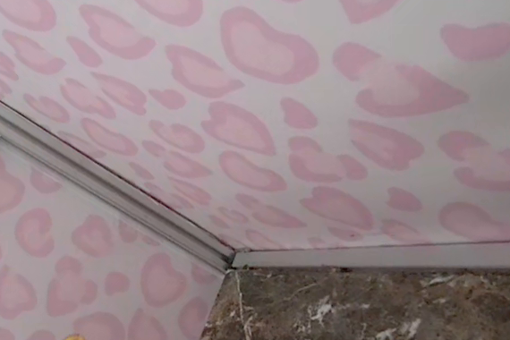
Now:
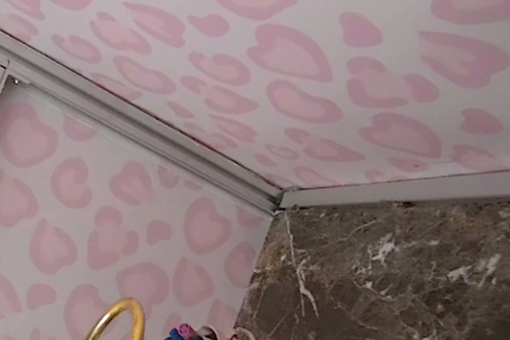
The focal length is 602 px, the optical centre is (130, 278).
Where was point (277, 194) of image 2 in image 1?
[230, 254]
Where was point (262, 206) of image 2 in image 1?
[215, 264]
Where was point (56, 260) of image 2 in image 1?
[16, 305]
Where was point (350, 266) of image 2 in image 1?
[292, 324]
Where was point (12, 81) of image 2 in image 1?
out of view
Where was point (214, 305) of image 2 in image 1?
out of view
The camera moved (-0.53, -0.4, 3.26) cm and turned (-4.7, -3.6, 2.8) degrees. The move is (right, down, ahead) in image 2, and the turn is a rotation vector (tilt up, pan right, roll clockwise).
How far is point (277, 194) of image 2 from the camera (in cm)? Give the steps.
Same point in image 1: (230, 254)
Lens distortion: small, but non-square pixels can throw off triangulation
Depth ≈ 80.7 cm
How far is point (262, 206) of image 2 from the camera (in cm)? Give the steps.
Same point in image 1: (215, 264)
Lens distortion: small
Corrected for the turn = (215, 264) rotated by (4.7, 3.6, -2.8) degrees = (253, 209)
Parallax in x = 253 - 262 = -9 px, too small to triangulate
Depth ≈ 80.5 cm
